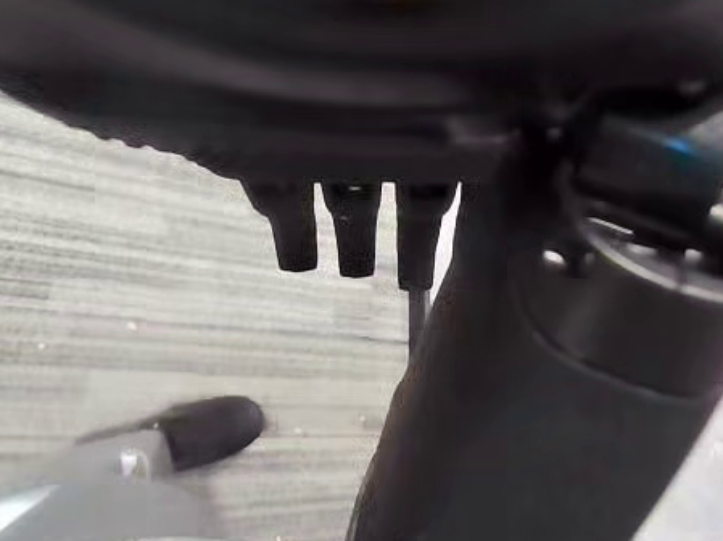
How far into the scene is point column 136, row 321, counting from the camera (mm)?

About 624 mm.

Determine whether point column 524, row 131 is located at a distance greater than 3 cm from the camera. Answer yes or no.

yes

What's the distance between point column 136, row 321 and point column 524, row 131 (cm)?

The distance is about 64.4 cm.

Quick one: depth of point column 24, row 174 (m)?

The camera is 0.616 m from point column 24, row 174.

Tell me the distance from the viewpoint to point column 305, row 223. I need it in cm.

The camera is 15.1 cm from point column 305, row 223.

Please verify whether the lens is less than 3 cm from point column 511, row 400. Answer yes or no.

no

